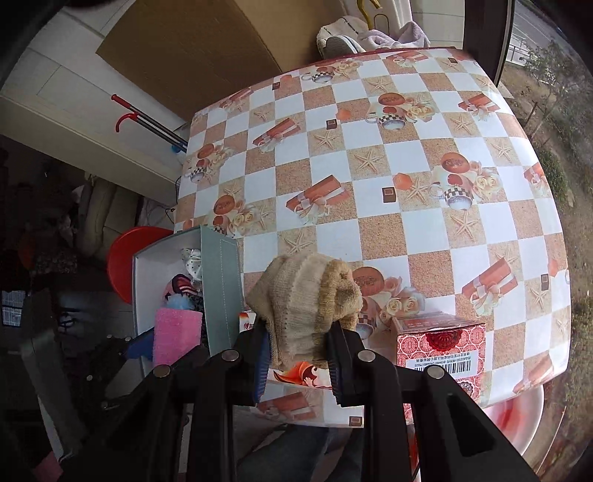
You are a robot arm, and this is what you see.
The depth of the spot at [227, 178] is 17.2 inches.
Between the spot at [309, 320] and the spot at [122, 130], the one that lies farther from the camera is the spot at [122, 130].
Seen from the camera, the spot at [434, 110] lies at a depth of 12.1 inches.
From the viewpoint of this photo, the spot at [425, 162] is 12.0 inches away.
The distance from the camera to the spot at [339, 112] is 14.7 inches.
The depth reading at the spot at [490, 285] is 9.5 inches.
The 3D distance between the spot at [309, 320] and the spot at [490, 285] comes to 12.1 inches.
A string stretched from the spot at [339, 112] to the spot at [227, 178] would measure 10.3 inches.
